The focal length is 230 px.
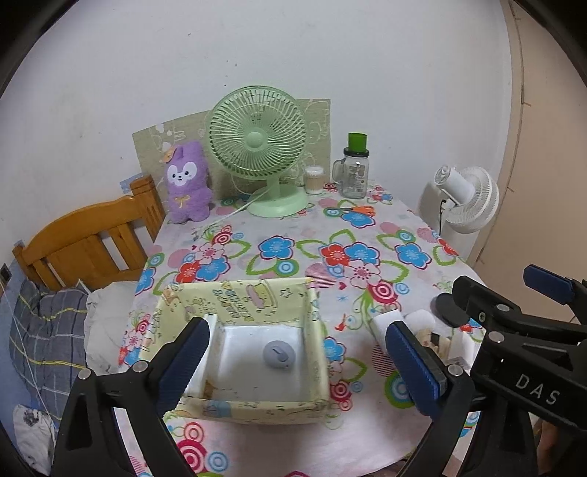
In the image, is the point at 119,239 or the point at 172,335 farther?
the point at 119,239

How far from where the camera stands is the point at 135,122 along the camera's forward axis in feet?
1.45

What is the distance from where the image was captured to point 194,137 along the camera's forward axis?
1.748ft

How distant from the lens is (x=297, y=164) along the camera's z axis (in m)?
0.67

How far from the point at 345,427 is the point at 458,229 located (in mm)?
835

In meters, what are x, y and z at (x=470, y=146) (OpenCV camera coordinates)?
(0.818, -0.516, 0.727)

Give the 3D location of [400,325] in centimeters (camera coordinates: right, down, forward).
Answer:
(5.3, 3.5, 10.2)

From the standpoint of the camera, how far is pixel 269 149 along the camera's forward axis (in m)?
0.42

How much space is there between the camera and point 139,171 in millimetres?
538

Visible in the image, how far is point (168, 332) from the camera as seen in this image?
9.56 inches

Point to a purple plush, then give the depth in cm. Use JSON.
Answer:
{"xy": [187, 184], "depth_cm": 52.4}

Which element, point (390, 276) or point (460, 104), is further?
point (460, 104)

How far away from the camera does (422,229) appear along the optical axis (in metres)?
0.50

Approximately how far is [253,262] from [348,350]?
249mm

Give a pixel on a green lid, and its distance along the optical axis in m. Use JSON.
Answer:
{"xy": [357, 142], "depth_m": 0.528}

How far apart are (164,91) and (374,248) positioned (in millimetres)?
690

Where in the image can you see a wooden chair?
(92, 239)

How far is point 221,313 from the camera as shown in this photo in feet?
0.96

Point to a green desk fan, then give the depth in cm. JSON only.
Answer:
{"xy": [257, 147], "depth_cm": 40.9}

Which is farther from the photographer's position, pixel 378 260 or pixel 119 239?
pixel 119 239

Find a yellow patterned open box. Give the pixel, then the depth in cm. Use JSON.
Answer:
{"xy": [253, 297], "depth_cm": 27.9}

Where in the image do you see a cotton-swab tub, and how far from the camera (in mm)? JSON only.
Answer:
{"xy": [314, 180], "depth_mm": 636}

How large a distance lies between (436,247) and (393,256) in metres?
0.12
